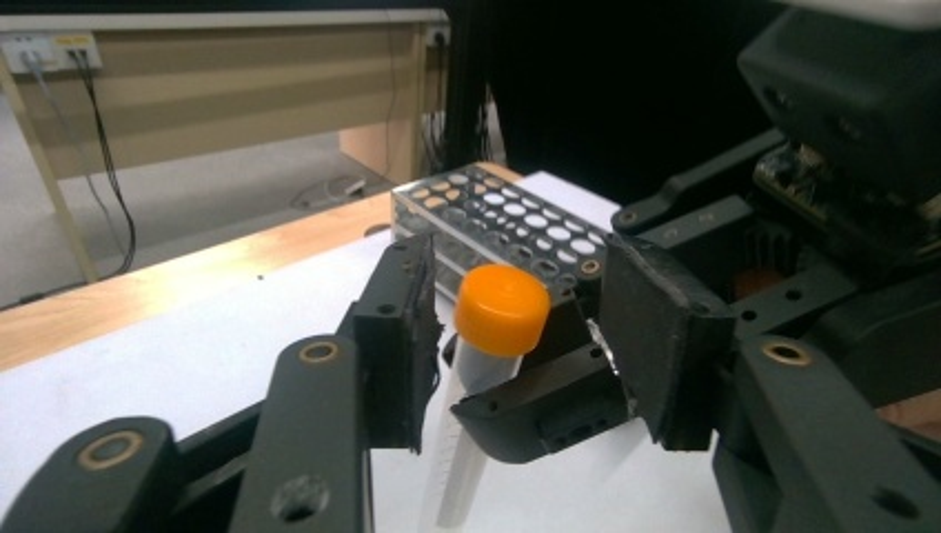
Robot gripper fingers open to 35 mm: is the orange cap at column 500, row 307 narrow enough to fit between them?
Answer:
Yes.
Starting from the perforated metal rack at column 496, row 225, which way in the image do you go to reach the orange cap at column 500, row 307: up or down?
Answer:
Down.
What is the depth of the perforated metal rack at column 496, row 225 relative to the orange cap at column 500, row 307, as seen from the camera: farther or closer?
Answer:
Farther.
